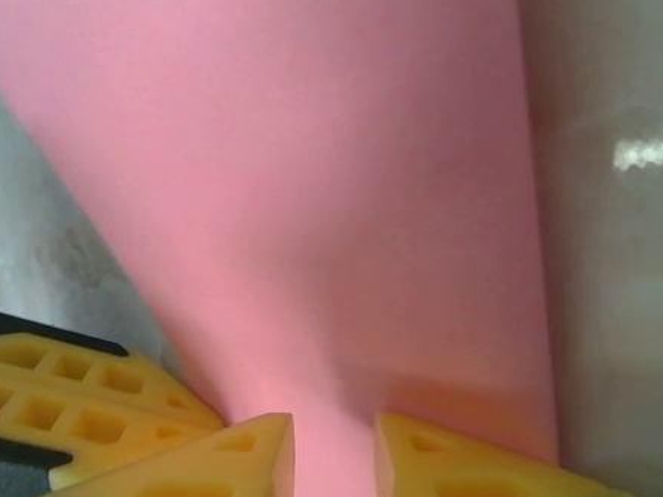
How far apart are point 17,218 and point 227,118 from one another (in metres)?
0.161

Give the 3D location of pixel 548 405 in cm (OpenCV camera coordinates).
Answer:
(2.8, 2.0, 7.8)

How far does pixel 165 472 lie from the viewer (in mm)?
72

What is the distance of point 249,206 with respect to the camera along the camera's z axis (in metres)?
0.107

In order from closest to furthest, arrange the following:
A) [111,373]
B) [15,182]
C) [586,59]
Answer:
[586,59], [111,373], [15,182]

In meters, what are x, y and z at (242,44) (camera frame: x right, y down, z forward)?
(-0.015, -0.034, 0.097)

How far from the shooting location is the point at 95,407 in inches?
5.09

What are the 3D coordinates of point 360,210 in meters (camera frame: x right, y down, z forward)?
(0.004, -0.006, 0.090)

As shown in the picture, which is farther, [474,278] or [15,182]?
[15,182]

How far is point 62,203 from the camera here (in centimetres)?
18.9

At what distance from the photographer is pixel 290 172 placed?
9.8 cm

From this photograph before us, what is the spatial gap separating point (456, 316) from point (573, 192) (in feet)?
0.077

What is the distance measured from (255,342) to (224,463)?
0.047 m

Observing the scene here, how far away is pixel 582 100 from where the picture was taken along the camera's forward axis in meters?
0.067

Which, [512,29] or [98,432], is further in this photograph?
[98,432]

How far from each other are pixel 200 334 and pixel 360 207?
0.064 metres

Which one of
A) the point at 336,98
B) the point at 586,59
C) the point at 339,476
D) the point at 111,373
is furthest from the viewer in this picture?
the point at 111,373

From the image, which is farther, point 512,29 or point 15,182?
point 15,182

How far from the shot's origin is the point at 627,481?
7.3 cm

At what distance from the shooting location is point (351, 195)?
3.57 inches

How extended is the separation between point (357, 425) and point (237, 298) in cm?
3.5

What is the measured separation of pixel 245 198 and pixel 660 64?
6.9 centimetres

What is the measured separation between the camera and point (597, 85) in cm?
6.6
